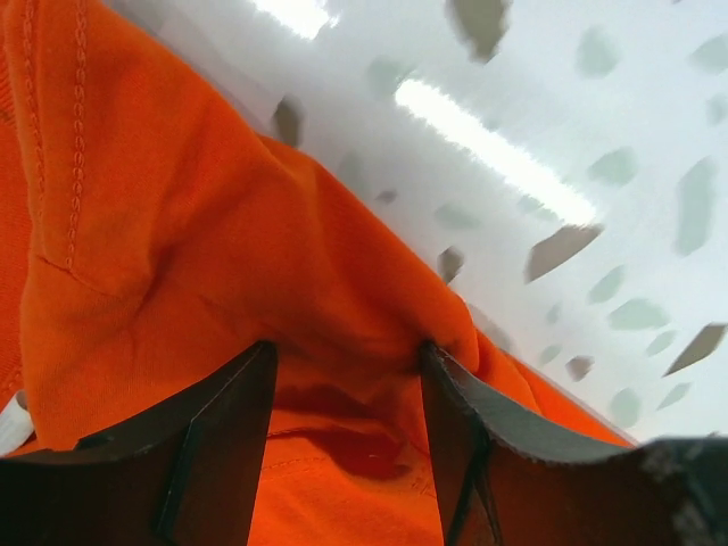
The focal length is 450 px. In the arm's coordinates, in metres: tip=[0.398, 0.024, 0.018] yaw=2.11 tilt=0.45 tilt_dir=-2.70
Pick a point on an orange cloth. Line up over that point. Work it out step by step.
Orange cloth: pixel (188, 239)
Going straight down, the gripper lands at: (346, 349)
Gap right in the picture ≈ -0.045 m
Gap up in the picture ≈ 0.040 m
Picture right, in the arm's axes = (cos(yaw), sin(yaw)) = (cos(2.11), sin(2.11)) = (-0.513, 0.858)
Picture up, in the arm's axes = (-sin(yaw), cos(yaw)) = (-0.858, -0.513)
Move = gap right × picture right + gap up × picture up = -0.045 × (-0.513, 0.858) + 0.040 × (-0.858, -0.513) = (-0.011, -0.059) m
Goal = tip + move = (0.398, 0.024) + (-0.011, -0.059) = (0.387, -0.035) m
Distance to move = √((-0.011)² + (-0.059)²) = 0.060 m
Lined up already (within 0.02 m)? 0.060 ≥ 0.02, so no
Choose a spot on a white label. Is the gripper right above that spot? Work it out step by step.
White label: pixel (18, 431)
Going straight down, the gripper lands at: (346, 349)
Gap right in the picture ≈ -0.110 m
Gap up in the picture ≈ -0.026 m
Picture right, in the arm's axes = (cos(yaw), sin(yaw)) = (cos(2.11), sin(2.11)) = (-0.513, 0.858)
Picture up, in the arm's axes = (-sin(yaw), cos(yaw)) = (-0.858, -0.513)
Move = gap right × picture right + gap up × picture up = -0.110 × (-0.513, 0.858) + (-0.026) × (-0.858, -0.513) = (0.079, -0.081) m
Goal = tip + move = (0.398, 0.024) + (0.079, -0.081) = (0.477, -0.057) m
Distance to move = √(0.079² + (-0.081)²) = 0.113 m
Lined up (within 0.02 m)? 0.113 ≥ 0.02, so no
